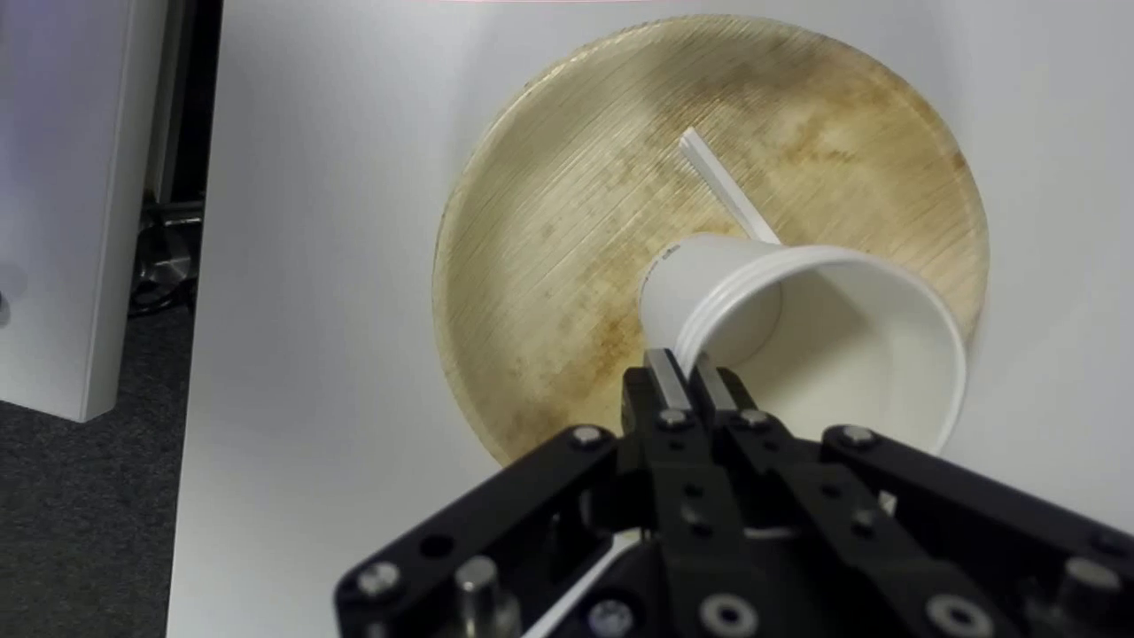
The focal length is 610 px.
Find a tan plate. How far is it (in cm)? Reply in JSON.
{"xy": [580, 193], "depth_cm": 29.2}
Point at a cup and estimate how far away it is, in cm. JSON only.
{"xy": [844, 377], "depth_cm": 21.4}
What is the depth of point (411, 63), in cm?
30.9
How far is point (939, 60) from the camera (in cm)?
29.6
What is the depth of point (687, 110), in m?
0.28
